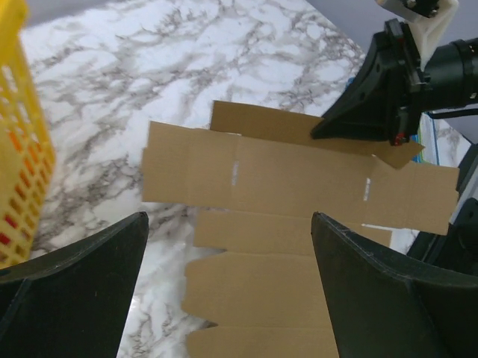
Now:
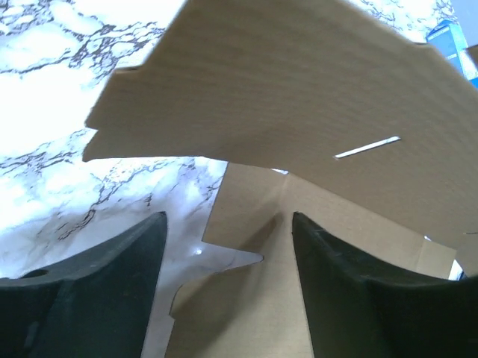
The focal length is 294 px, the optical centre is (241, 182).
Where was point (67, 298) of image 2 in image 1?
on the gripper
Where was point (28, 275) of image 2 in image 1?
on the gripper
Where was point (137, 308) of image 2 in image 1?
on the gripper
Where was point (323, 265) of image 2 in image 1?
on the gripper
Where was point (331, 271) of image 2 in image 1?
on the gripper
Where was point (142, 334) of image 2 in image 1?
on the gripper
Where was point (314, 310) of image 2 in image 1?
on the gripper
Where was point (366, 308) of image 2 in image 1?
on the gripper
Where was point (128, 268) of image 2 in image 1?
on the gripper
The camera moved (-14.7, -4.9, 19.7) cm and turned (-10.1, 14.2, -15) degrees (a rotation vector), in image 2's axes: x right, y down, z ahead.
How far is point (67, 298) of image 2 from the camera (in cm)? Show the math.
Match in image 1: it moves with the camera, so can't triangulate
Estimated depth ≈ 6.5 cm
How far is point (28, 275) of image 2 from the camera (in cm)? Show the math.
Match in image 1: it moves with the camera, so can't triangulate
Estimated depth ≈ 7.3 cm
